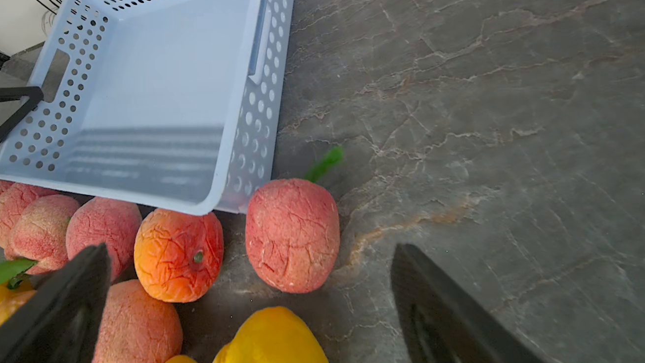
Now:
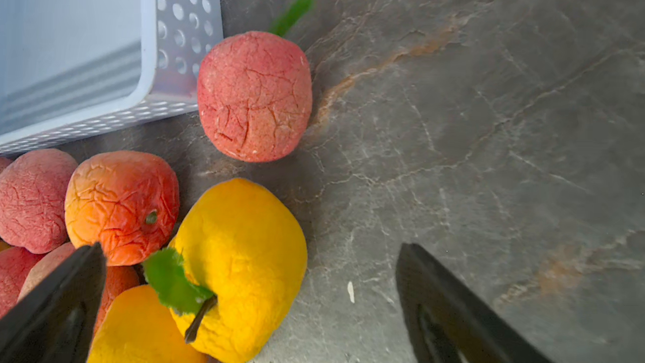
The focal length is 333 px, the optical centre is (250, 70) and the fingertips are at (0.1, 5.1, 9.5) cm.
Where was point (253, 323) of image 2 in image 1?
out of view
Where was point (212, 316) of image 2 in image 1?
out of view
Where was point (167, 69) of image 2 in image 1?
[228, 187]
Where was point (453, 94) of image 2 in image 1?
[467, 264]
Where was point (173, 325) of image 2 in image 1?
out of view
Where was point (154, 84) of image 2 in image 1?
[219, 202]
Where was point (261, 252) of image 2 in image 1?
out of view
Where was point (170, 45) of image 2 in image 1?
[234, 167]
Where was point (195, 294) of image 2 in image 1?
out of view
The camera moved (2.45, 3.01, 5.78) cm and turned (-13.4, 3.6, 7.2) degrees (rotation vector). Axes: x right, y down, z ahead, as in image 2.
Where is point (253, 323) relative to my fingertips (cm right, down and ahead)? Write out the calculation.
Match in image 1: out of view, so can't triangulate
Depth by eye: about 13.8 cm
Right of the camera: about 0.2 cm
Down from the camera: about 9.8 cm
Offset = (right, down, depth) - fingertips = (0.2, 9.8, 13.8) - (0.1, 5.1, 9.5) = (0.1, 4.7, 4.3) cm
Between the fingers? no
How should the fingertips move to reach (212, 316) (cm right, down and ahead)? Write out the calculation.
Match in image 1: out of view, so can't triangulate
Depth by eye: about 14.3 cm
Right of the camera: about -1.6 cm
Down from the camera: about 9.9 cm
Offset = (right, down, depth) - fingertips = (-1.6, 9.9, 14.3) - (0.1, 5.1, 9.5) = (-1.7, 4.8, 4.8) cm
Between the fingers? no
